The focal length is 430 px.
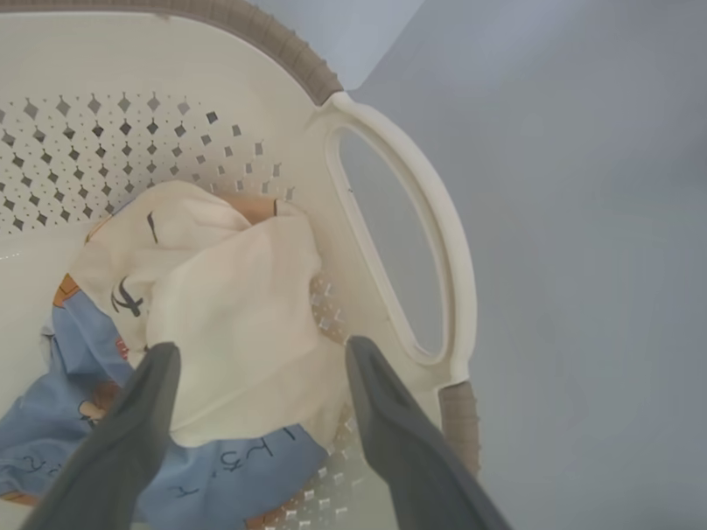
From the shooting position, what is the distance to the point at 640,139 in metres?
0.499

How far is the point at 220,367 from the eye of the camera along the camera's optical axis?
0.155 m

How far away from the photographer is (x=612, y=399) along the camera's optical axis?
36.5cm

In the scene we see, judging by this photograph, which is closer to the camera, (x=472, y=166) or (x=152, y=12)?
(x=152, y=12)

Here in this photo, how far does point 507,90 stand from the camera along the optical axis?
44.1cm

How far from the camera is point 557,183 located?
42.7 centimetres

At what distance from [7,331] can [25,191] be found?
0.278 ft

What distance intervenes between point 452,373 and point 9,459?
0.221 metres

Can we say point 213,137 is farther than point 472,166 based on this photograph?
No

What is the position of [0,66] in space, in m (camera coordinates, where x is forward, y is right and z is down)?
(0.145, -0.132, -0.077)

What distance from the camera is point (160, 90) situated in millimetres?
181

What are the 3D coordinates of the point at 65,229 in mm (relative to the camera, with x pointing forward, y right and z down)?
(234, -172, -23)

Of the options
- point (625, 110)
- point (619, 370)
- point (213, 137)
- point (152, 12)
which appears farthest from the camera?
point (625, 110)

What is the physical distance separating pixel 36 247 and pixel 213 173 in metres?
0.125

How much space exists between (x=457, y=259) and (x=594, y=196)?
36.5cm

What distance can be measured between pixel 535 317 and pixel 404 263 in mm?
117

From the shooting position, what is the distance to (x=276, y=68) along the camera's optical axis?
6.59 inches

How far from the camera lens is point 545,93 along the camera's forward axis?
1.515 feet

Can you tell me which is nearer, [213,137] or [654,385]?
[213,137]

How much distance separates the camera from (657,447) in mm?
367

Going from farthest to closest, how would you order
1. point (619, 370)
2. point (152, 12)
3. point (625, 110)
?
point (625, 110)
point (619, 370)
point (152, 12)

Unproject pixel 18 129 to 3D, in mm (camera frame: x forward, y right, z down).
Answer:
(170, -147, -61)
